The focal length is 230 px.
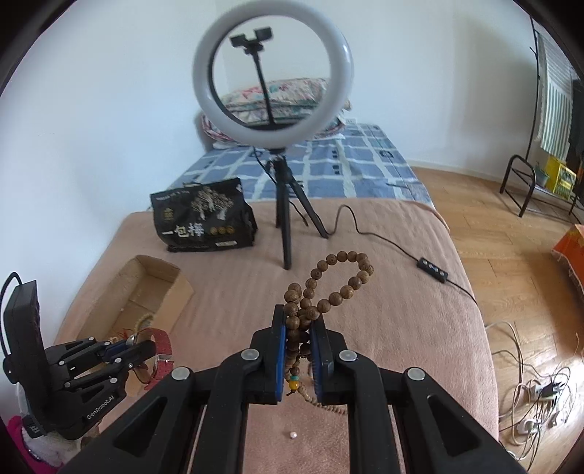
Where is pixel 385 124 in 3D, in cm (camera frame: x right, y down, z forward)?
(63.6, -89.4, 128.0)

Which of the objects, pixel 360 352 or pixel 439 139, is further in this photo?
pixel 439 139

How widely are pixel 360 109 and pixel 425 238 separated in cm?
123.8

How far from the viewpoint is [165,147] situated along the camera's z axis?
780 mm

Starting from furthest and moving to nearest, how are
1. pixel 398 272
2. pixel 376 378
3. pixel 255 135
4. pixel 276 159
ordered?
pixel 398 272 > pixel 276 159 > pixel 255 135 > pixel 376 378

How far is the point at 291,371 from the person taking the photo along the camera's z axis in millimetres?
116

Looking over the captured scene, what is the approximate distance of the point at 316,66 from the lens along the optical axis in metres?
1.065

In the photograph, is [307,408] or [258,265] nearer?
[307,408]

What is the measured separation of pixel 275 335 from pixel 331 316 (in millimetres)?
272

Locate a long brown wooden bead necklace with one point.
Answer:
[343,269]

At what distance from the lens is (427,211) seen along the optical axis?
0.513 m

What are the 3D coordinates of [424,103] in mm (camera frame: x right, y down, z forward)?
(896, -1034, 1090)

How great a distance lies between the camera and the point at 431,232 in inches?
18.05

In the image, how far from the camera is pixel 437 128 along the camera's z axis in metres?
1.191

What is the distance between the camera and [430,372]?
25.0cm

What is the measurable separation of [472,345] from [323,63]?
157.8cm

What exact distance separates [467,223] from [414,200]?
0.732 meters

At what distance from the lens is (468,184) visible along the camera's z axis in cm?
124.6
